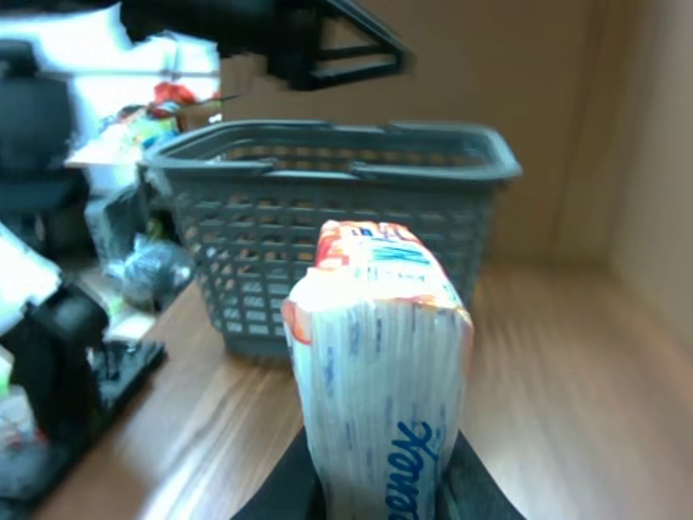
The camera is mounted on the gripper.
**Depth reading at the spot at (x=426, y=415)?**
2.7 inches.

**Can you tell how far the spot at (x=417, y=149) is from the camera?**
It's 28.6 inches away.

**Straight-line distance, the spot at (x=417, y=149) to the spot at (x=594, y=356)?**
About 15.7 inches.

**The spot at (x=162, y=439) — depth?**
Looks like 20.6 inches.

